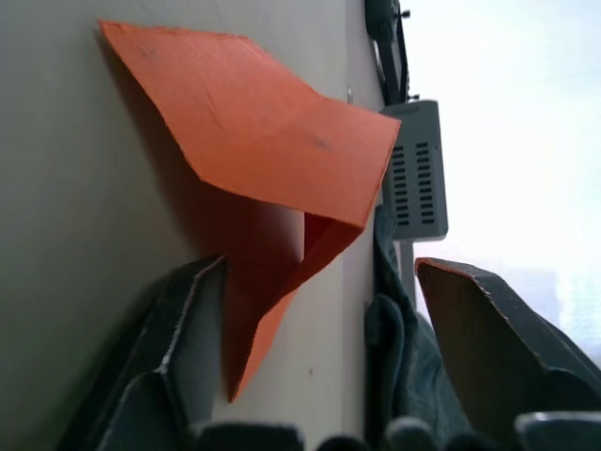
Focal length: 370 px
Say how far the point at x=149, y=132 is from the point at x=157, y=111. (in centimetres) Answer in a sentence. The Euclidean distance from the point at x=149, y=132 to the point at x=157, y=111 measures 0.6 centimetres.
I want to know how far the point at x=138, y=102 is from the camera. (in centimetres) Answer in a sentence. In camera coordinates, the point at x=138, y=102 has a depth of 8.3 centimetres.
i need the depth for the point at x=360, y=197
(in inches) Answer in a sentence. From the lens, the point at x=360, y=197 is about 4.1 inches away.
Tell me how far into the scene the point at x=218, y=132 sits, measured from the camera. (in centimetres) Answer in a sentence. The z-distance from the camera to the point at x=218, y=132 is 9.7 centimetres.
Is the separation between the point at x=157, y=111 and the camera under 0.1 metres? yes
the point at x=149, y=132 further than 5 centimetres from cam yes
